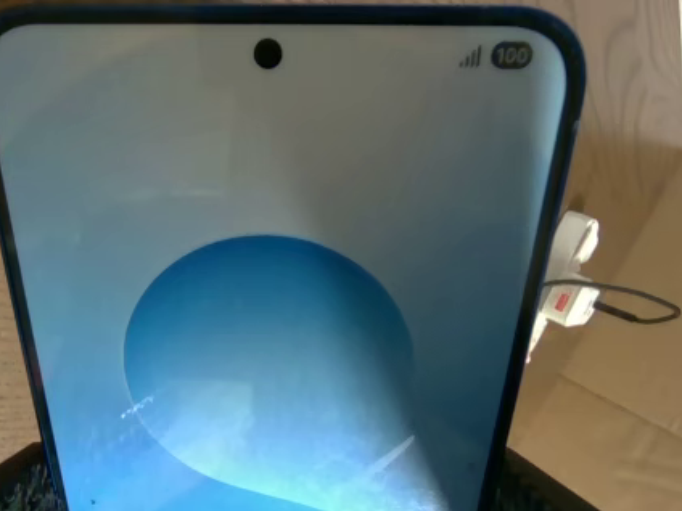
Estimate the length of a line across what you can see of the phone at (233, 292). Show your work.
Physical size ≈ 7.3 cm
Opposite edges: (12, 292), (536, 292)
Apparent size = 536 - 12 = 524 px
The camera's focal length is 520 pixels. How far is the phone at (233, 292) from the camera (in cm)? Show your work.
Distance from the camera = focal length × physical size / apparent size = 520 × 7.3 / 524 = 7.2 cm
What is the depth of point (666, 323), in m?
0.799
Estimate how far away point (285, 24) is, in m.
0.060
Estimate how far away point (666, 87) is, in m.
0.592
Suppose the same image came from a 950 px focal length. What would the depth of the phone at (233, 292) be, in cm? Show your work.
Distance from the camera = focal length × physical size / apparent size = 950 × 7.3 / 524 = 13.2 cm
